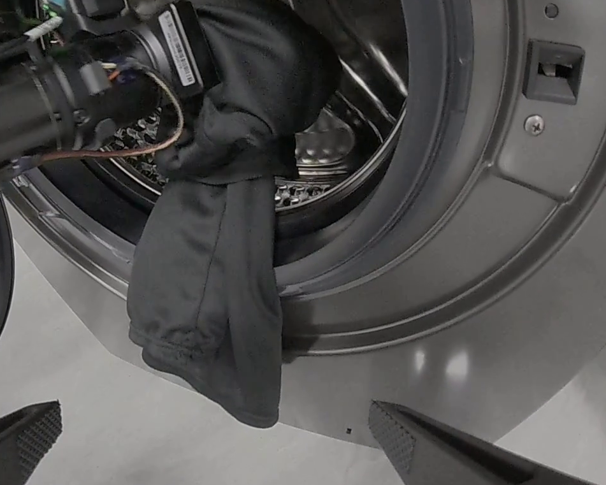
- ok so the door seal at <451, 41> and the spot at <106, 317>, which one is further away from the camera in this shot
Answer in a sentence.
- It's the spot at <106, 317>.
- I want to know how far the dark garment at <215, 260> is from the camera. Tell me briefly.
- 23.3 cm or so.
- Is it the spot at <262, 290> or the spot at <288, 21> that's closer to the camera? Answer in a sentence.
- The spot at <288, 21> is closer to the camera.
